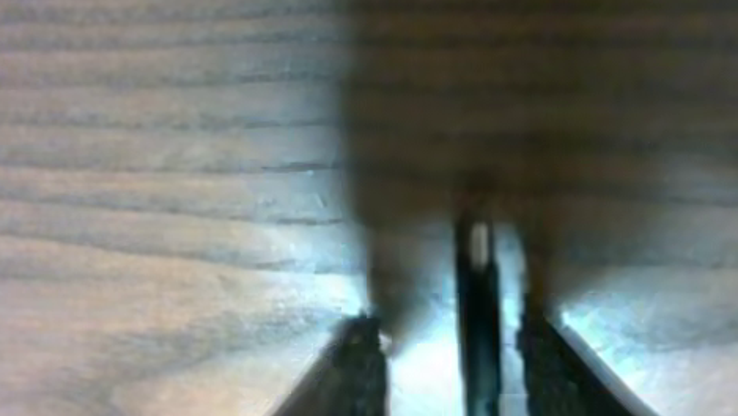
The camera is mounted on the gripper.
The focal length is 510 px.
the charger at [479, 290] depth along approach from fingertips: 0.2 inches
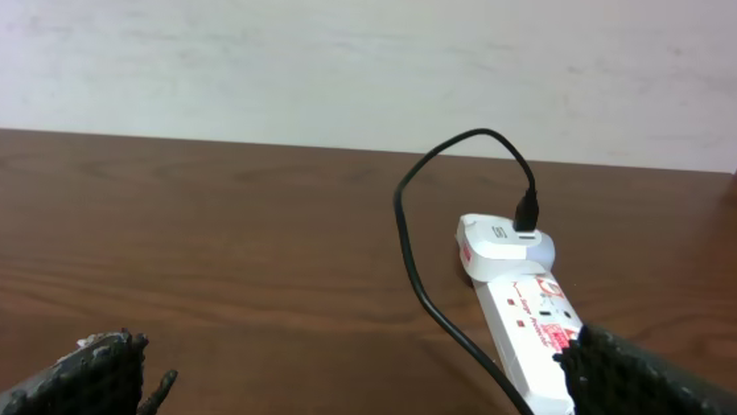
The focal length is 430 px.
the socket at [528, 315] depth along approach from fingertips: 7.2 inches
